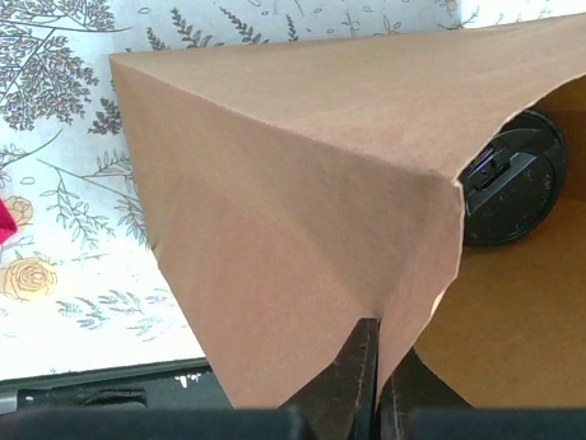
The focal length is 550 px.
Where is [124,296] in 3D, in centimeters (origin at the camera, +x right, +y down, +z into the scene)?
(-10.6, 5.0, 37.1)

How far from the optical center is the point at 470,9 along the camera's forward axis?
0.424 m

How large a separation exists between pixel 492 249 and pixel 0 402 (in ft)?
0.998

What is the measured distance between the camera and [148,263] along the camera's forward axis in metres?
0.374

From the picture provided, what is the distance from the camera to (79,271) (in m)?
0.361

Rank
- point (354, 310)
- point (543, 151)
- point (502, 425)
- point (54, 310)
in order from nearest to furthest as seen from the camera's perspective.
point (502, 425) < point (354, 310) < point (543, 151) < point (54, 310)

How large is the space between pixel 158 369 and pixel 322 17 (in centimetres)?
26.5

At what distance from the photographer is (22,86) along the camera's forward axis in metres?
0.338

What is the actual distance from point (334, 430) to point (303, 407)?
0.042 feet

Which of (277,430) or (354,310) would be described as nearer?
(277,430)

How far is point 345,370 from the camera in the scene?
100mm

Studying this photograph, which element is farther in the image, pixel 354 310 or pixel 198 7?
pixel 198 7

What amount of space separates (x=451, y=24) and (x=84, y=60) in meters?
0.259

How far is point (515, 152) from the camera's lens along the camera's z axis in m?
0.280

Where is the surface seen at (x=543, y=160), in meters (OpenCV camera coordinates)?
(0.135, -0.033, 0.281)

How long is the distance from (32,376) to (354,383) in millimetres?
324

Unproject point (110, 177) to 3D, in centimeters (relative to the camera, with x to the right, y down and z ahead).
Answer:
(-10.9, -2.5, 35.9)

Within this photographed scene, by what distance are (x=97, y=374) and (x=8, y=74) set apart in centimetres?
18.5

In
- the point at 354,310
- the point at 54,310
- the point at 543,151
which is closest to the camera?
the point at 354,310

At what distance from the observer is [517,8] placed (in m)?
0.437

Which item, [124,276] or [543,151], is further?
[124,276]

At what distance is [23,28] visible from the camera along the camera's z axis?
1.097 ft

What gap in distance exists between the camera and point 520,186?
28.1 cm
